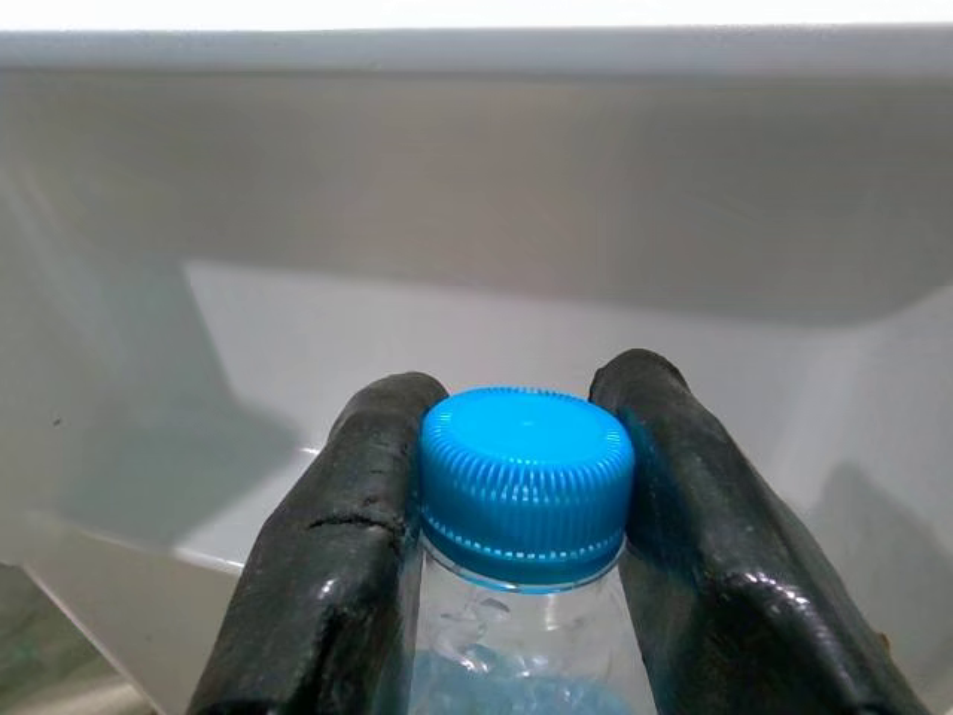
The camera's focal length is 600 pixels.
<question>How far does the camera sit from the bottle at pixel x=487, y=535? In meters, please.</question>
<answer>About 0.069 m</answer>
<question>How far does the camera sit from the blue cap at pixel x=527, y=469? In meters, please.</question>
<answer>About 0.068 m</answer>
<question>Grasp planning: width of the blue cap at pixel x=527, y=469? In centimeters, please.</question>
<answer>About 2.5 cm</answer>
